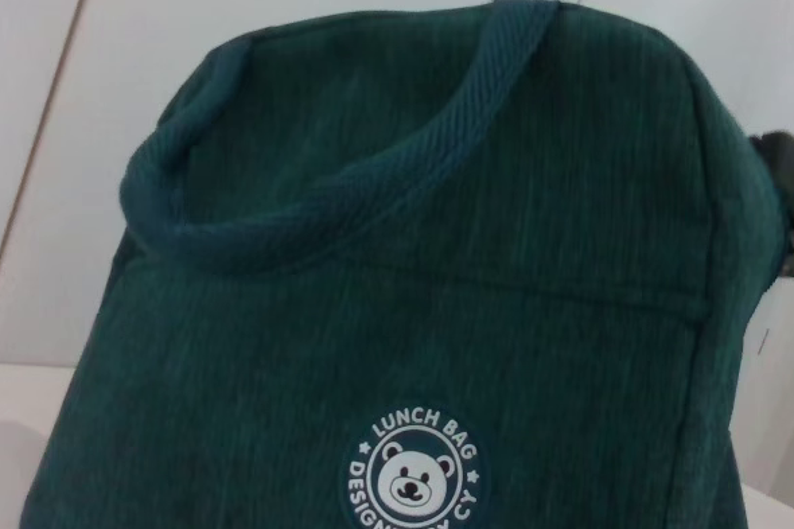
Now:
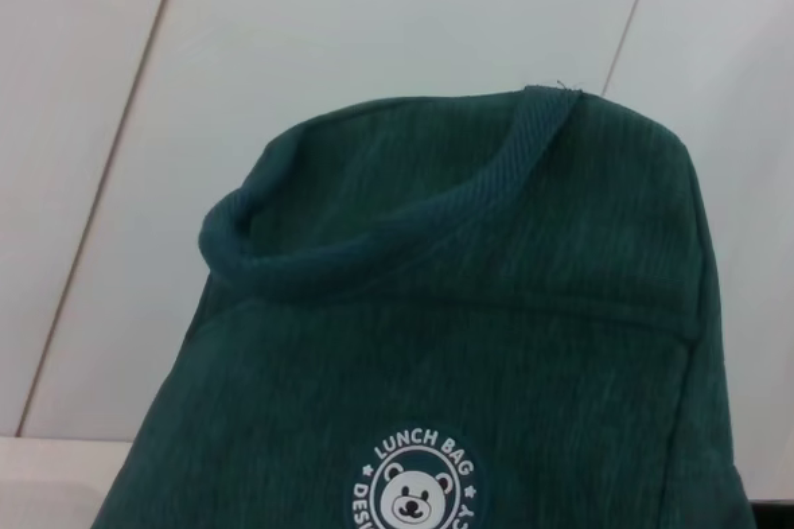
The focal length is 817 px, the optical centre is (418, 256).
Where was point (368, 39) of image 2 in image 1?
out of view
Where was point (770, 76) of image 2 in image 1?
[743, 5]
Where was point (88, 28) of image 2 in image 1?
out of view
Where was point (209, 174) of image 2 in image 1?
[164, 86]
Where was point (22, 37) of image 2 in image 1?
out of view
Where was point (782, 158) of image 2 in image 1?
[753, 91]
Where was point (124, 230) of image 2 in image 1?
[76, 142]
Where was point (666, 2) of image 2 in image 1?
out of view
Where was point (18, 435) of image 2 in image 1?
out of view
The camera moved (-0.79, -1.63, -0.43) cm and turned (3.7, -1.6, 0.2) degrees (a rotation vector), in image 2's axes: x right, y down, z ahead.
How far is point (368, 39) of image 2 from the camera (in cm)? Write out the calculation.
In image 1: out of view, so can't triangulate
Depth ≈ 49.5 cm
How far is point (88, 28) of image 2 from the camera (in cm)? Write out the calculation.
In image 1: out of view, so can't triangulate
Depth ≈ 39.0 cm
